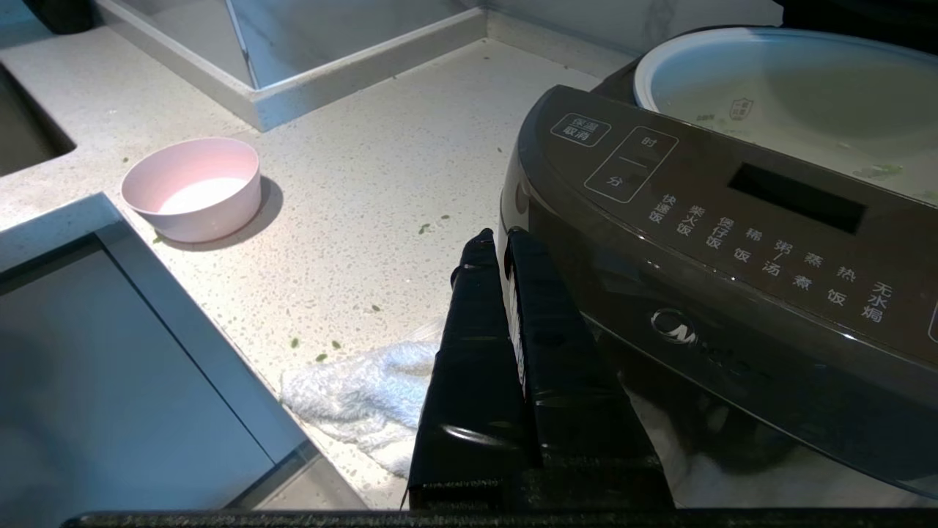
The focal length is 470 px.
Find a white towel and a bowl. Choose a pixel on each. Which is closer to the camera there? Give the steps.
White towel: at (356, 397), depth ≈ 30.0 cm
Bowl: at (190, 188), depth ≈ 47.8 cm
Compare the depths: 30.0 < 47.8
Answer: white towel
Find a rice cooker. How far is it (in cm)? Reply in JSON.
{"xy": [721, 182], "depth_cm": 17.1}
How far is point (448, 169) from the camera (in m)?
0.517
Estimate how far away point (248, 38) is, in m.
0.510
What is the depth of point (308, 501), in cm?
104.8
